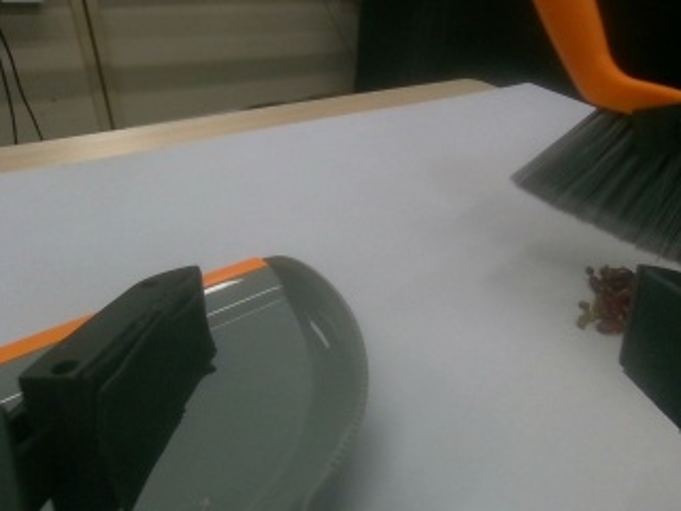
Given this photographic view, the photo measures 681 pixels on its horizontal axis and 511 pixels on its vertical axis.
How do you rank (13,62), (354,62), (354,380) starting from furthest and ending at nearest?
(354,62), (13,62), (354,380)

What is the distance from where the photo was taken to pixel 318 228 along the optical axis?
1.020 feet

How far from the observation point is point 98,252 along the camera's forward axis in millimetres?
276

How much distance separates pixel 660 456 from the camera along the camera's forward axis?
18.9cm

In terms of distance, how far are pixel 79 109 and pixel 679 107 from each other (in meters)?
1.46

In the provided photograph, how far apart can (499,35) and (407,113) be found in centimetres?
85.0

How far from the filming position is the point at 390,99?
60.4cm

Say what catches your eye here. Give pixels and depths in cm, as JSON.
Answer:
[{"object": "crumbs", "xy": [609, 301], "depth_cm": 26.9}]

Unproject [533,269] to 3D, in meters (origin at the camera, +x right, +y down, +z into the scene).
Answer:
(0.125, 0.009, 0.291)

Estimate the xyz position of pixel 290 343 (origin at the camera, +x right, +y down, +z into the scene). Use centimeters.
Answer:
(-2.4, 4.3, 22.6)

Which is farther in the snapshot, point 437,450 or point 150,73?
point 150,73

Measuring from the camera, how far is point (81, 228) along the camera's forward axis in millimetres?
292

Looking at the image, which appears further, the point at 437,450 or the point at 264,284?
the point at 264,284

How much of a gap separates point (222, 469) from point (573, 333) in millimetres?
190

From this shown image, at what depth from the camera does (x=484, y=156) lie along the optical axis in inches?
17.00

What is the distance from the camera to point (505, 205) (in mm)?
358

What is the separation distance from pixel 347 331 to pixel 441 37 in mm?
1356

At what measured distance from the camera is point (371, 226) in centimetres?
31.7
